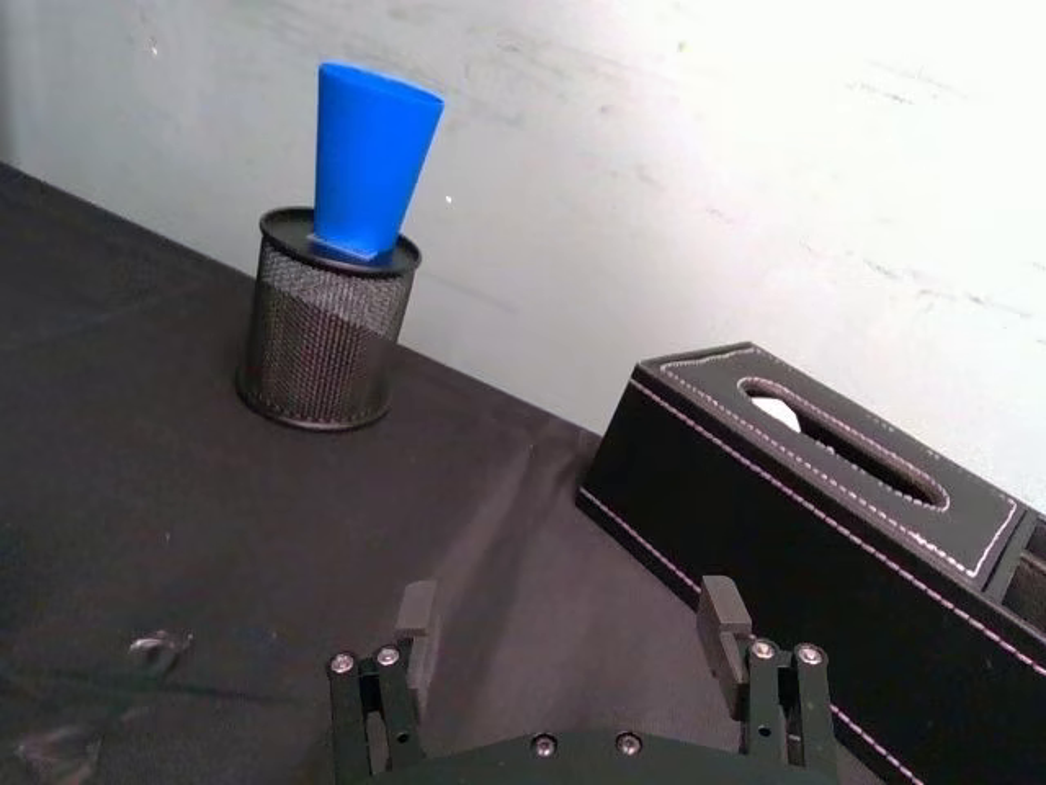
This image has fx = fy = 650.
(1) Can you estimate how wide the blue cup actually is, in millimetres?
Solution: 50 millimetres.
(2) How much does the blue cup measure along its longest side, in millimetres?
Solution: 95 millimetres.
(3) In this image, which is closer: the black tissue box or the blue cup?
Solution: The black tissue box.
